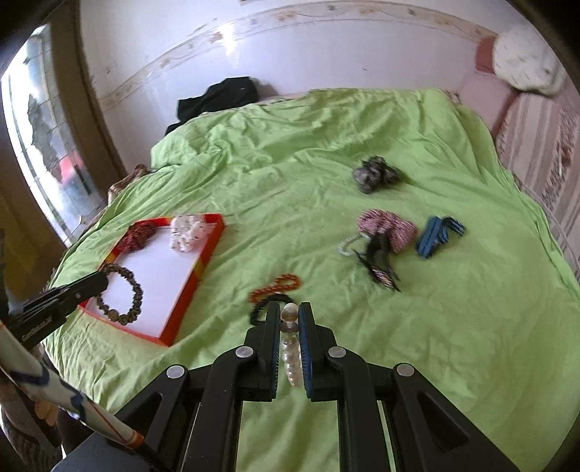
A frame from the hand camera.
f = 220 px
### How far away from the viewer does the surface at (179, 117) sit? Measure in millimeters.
698 mm

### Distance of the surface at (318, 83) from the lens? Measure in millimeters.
662 mm

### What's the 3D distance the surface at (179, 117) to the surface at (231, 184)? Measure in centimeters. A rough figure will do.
46 cm

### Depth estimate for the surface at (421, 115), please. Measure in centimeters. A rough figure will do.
40 cm

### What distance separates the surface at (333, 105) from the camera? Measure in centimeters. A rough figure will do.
49 cm

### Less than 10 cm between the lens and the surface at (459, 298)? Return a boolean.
False

